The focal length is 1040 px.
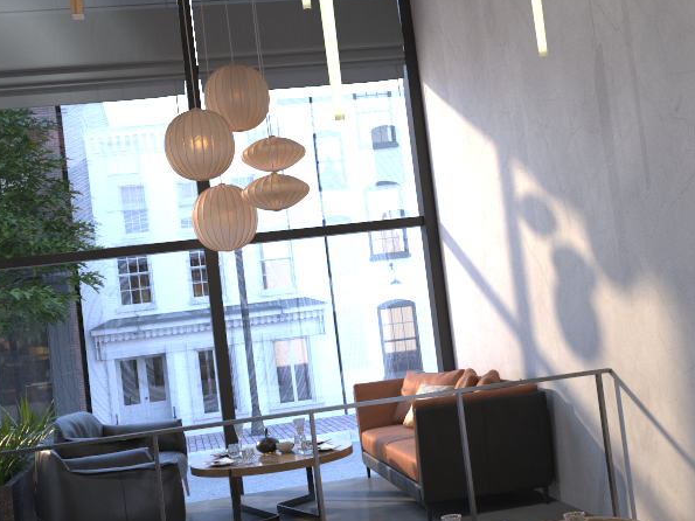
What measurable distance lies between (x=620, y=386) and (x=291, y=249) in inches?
150

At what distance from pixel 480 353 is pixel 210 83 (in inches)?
110

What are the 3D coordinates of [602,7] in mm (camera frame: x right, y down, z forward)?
(1251, -1242, 5037)

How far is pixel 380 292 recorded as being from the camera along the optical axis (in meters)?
8.64

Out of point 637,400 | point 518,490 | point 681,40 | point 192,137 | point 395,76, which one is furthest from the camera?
point 395,76

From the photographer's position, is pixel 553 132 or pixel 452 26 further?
pixel 452 26

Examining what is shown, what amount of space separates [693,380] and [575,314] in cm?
131

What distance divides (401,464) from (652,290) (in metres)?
2.42

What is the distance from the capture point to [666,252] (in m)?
4.66

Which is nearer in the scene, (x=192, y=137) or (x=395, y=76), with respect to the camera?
(x=192, y=137)

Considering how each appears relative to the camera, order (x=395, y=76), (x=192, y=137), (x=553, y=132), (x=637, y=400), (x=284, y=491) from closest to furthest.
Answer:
(x=637, y=400) → (x=553, y=132) → (x=192, y=137) → (x=284, y=491) → (x=395, y=76)

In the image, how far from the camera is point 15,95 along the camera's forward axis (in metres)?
8.11

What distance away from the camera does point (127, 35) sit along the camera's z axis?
27.0 feet

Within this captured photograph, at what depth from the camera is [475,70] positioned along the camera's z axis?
280 inches

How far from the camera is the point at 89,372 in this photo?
27.0 ft

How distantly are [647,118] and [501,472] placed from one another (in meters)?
2.52

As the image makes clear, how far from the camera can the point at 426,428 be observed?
615 centimetres

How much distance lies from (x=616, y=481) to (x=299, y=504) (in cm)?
265

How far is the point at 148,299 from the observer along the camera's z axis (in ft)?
27.3

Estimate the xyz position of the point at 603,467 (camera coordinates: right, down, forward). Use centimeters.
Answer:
(140, 114, 566)

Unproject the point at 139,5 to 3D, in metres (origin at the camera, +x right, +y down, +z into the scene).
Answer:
(-1.66, -2.04, 8.30)

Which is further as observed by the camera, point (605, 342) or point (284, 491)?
point (284, 491)

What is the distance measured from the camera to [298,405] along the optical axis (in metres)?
8.46
